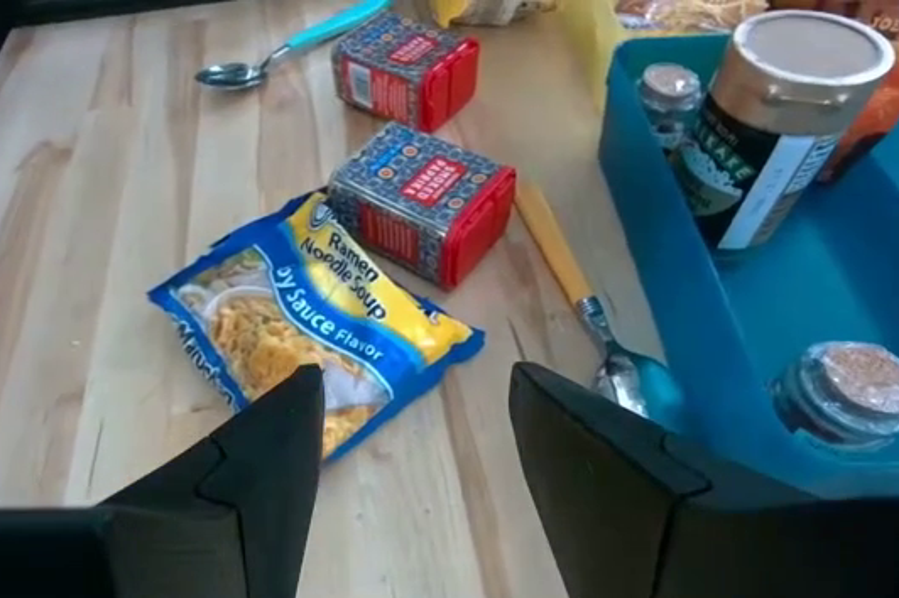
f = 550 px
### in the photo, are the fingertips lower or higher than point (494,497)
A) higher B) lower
A

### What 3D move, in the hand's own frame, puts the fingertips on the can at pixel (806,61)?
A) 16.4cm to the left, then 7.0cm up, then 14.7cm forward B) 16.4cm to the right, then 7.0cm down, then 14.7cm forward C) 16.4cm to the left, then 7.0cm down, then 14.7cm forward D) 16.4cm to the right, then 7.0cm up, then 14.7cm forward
D

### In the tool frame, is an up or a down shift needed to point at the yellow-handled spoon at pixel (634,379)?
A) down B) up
A

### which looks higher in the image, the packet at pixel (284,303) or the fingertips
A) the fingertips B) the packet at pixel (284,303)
B

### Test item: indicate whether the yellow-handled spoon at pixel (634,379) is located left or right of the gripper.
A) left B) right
B

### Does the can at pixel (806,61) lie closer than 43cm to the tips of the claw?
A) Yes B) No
A

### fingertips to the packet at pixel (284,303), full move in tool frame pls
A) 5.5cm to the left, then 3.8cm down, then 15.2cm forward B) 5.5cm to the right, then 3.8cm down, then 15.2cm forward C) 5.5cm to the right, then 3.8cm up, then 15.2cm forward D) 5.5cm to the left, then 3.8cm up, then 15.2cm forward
A

